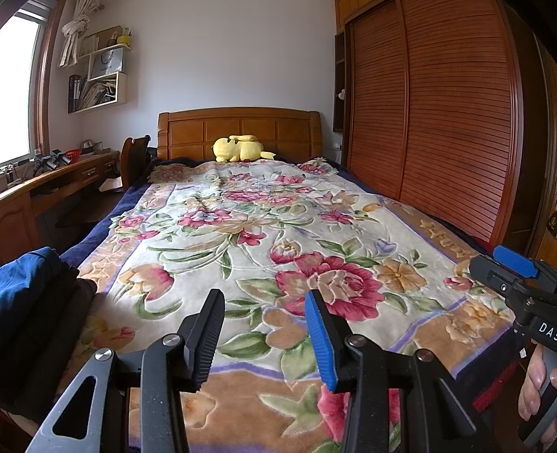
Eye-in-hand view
Locate a wardrobe and estimate the distance from the camera (cm).
Answer:
column 435, row 134, 89.7 cm
Find a yellow plush. Give the pixel, then the depth in cm.
Answer:
column 238, row 148, 166.0 cm
Find any blanket and give the pixel.
Answer:
column 263, row 226
